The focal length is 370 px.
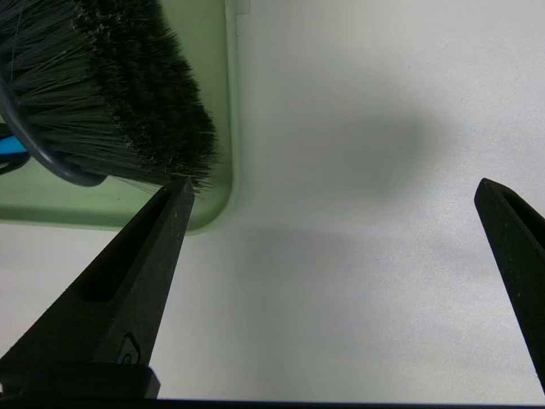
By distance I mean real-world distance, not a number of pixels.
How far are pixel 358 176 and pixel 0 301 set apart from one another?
25.4 cm

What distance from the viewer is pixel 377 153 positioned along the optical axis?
0.596 feet

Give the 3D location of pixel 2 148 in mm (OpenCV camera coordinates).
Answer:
(-148, -31, 215)

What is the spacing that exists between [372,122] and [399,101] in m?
0.02

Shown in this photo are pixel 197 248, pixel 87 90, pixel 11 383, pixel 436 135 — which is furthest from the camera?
pixel 197 248

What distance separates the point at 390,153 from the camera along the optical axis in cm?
18.0

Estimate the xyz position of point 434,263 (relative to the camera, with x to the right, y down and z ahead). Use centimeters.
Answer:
(8.4, 3.1, 18.6)

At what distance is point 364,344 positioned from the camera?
0.20 meters

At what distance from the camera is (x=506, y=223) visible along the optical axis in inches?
3.91

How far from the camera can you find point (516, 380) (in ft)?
0.62

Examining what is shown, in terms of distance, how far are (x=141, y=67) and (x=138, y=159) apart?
3.7 centimetres

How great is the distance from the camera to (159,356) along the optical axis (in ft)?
0.80

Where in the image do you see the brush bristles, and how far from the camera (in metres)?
(105, 84), 0.150 metres

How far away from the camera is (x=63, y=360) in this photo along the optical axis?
6.4cm

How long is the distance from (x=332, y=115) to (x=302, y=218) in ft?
0.18

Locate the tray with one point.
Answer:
[219, 211]

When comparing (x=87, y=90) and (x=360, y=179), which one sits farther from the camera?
(x=360, y=179)

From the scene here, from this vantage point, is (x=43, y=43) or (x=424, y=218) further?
(x=424, y=218)

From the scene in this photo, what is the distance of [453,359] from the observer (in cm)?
19.4
